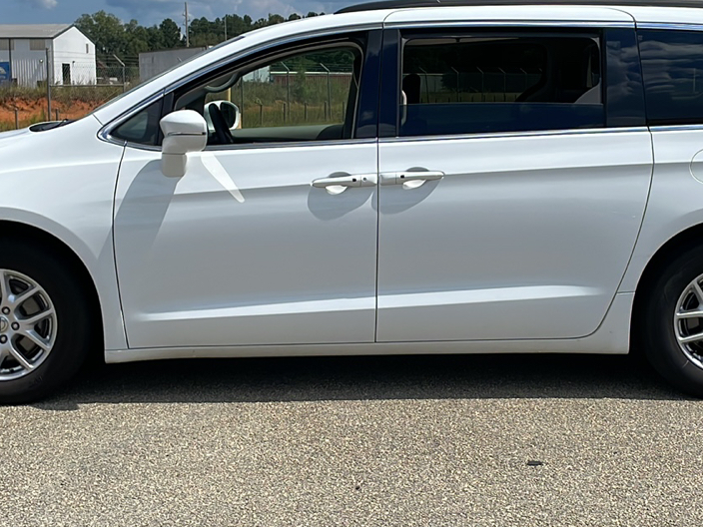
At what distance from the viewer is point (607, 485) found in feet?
14.7

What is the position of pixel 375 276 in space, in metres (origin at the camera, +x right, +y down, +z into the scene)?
(0.11, 0.06, 5.53)

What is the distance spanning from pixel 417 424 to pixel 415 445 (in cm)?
30

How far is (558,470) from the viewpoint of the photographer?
184 inches

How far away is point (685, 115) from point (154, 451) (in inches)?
109

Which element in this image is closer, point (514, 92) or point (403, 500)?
point (403, 500)

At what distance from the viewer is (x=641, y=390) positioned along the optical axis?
5815 millimetres

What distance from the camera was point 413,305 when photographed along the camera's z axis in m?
5.54

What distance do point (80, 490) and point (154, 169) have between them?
5.15ft

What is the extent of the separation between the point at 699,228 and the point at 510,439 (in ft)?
4.49

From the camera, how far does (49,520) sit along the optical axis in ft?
13.9

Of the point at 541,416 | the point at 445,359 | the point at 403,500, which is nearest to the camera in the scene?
the point at 403,500

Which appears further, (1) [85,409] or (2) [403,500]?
(1) [85,409]

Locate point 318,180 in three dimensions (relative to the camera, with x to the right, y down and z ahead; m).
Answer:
(-0.15, -0.37, 5.46)

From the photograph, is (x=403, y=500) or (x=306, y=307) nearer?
(x=403, y=500)

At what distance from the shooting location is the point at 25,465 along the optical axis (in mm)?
4842

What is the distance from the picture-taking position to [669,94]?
5.59 metres

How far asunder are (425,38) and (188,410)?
199 cm

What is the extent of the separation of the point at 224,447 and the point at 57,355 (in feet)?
3.35

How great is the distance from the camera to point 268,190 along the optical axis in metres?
5.48

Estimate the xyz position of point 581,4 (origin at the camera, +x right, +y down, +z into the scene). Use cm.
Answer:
(107, -121, 573)

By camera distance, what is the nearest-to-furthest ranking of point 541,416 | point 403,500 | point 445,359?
point 403,500, point 541,416, point 445,359

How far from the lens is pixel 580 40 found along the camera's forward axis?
561 centimetres
